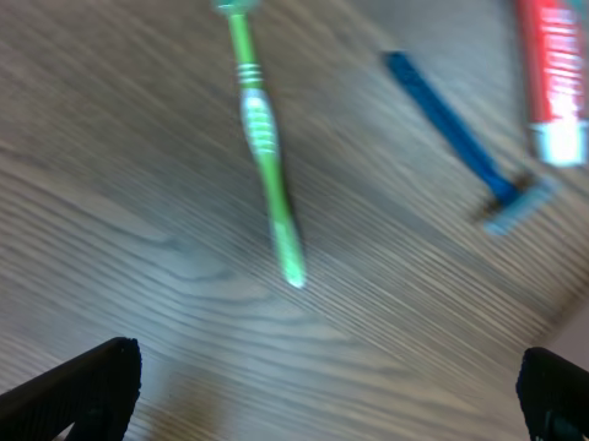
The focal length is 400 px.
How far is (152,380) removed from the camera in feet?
0.92

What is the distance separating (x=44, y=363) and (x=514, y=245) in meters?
0.32

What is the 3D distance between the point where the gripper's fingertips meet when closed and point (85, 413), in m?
0.05

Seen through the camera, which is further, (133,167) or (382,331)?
(382,331)

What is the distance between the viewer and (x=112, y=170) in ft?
0.77

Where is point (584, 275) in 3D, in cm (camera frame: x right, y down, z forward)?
(18.4, 3.5, 23.6)

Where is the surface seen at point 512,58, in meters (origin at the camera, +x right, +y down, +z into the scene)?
(0.114, -0.086, 0.199)

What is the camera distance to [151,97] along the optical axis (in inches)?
8.62

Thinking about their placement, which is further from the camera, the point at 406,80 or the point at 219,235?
the point at 219,235

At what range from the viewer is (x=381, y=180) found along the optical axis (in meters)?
0.23

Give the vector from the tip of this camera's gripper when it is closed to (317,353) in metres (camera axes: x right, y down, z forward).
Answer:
(0.008, 0.055, 0.172)

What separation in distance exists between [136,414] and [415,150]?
0.868 feet

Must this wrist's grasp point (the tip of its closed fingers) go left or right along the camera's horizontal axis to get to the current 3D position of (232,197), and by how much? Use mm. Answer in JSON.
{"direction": "left", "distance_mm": 42}

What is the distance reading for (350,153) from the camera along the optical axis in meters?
0.22

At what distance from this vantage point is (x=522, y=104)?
0.21 metres

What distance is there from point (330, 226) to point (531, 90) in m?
0.13

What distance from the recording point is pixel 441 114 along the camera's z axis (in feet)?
0.67

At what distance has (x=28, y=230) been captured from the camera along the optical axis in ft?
0.82

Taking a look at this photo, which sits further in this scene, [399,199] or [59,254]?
[59,254]

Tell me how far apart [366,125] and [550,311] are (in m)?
0.17

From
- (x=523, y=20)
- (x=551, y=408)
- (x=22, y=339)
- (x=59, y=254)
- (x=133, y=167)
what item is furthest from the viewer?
(x=22, y=339)

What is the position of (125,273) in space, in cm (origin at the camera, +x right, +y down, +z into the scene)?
(-10.4, 3.3, 25.5)

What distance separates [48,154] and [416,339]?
0.815 ft

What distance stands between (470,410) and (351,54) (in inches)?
10.02

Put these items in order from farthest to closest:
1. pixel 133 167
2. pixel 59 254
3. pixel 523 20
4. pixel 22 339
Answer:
pixel 22 339 > pixel 59 254 > pixel 133 167 > pixel 523 20

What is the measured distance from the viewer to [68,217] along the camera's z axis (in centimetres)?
24.5

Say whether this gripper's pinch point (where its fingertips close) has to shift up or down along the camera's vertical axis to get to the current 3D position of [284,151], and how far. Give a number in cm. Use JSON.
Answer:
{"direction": "up", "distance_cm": 7.3}
